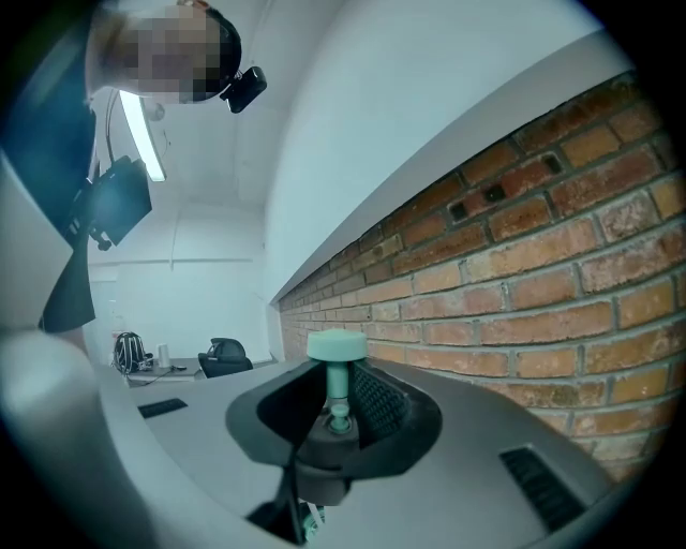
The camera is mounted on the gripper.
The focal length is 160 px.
Depth of the spot at pixel (432, 295) from the viewer? Give it in millimetres. Number only. 324
Estimate the extra distance from the camera to the spot at pixel (265, 165) compared with the spot at pixel (457, 292). Give it in millimetres. Number only. 1506
Find the depth of the spot at pixel (222, 260). Give it in millimetres. Number only. 2081
What depth does the camera see the spot at pixel (296, 172) at? Give it in millimetres. Number only. 748
